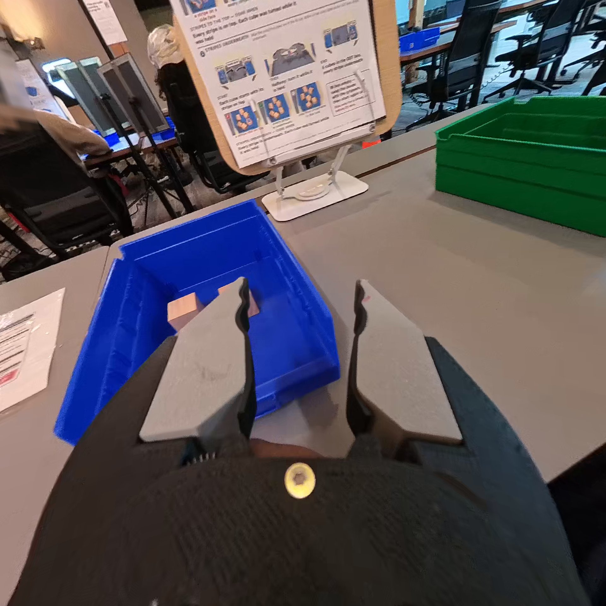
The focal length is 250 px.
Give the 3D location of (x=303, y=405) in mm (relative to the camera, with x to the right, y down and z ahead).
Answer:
(0, 105, 260)

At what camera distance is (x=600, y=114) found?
0.408 meters

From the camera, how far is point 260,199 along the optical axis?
65.5 centimetres

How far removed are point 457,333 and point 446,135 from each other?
0.387m

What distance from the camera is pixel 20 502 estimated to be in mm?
249

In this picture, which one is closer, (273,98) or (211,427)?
(211,427)

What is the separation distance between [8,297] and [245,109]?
0.636 m

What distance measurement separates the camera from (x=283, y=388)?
222mm

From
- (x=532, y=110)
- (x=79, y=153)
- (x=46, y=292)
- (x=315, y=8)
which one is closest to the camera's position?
(x=315, y=8)

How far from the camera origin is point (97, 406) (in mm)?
213

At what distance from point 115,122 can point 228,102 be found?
1.574 meters

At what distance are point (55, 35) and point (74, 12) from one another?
1.608ft

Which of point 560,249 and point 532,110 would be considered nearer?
point 560,249

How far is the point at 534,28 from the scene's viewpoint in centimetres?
336.4

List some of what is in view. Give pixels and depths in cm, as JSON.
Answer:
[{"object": "instruction board", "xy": [288, 82], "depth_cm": 40.6}, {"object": "blue bin", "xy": [108, 344], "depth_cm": 26.0}]

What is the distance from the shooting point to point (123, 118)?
4.792 feet

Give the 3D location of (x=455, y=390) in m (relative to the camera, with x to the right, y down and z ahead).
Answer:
(0.043, 0.025, 0.072)

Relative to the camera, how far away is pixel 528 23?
3617 millimetres
